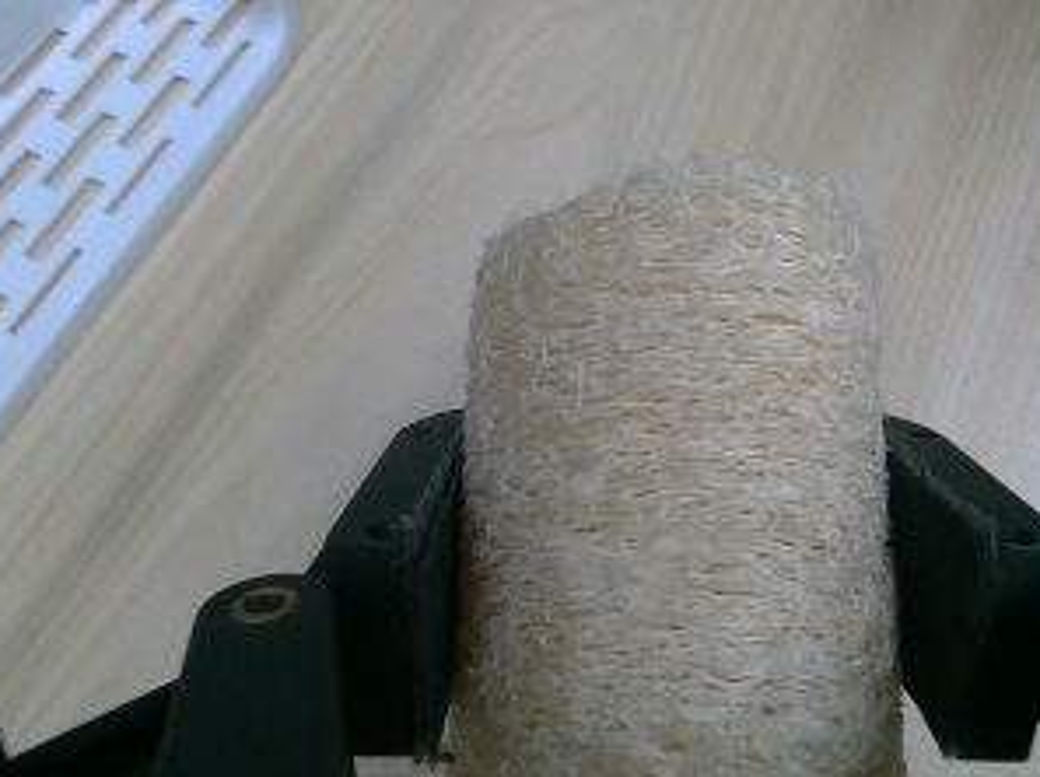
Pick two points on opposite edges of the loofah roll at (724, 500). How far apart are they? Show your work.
True size ≈ 3.6 cm
Opposite edges: (467, 500), (884, 500)
Size in pixels = 884 - 467 = 417 px
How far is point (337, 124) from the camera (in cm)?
17.3
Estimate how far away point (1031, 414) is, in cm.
14.7
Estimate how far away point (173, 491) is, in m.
0.144
